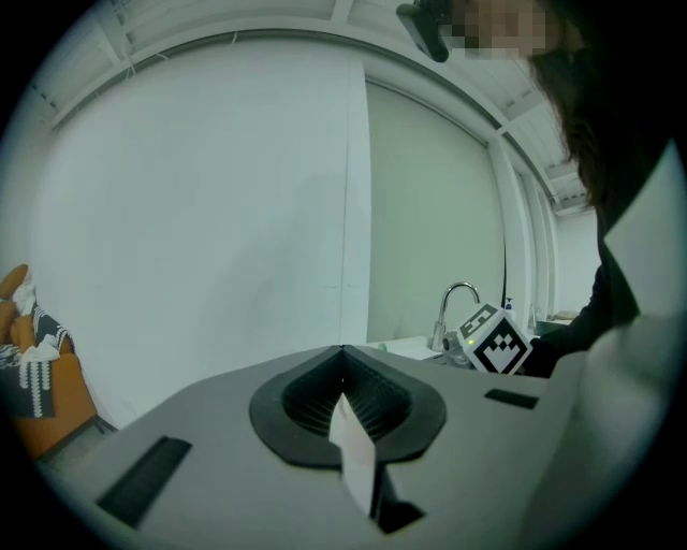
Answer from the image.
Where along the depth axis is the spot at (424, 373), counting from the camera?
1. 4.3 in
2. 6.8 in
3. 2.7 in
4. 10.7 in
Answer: 3.
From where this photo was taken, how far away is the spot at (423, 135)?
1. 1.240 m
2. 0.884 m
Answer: 2.
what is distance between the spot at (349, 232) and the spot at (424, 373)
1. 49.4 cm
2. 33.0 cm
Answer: 1.
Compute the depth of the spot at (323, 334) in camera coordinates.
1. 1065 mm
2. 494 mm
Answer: 2.
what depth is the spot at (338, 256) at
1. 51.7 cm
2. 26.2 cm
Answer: 1.
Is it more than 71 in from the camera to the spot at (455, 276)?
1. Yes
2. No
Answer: 2.
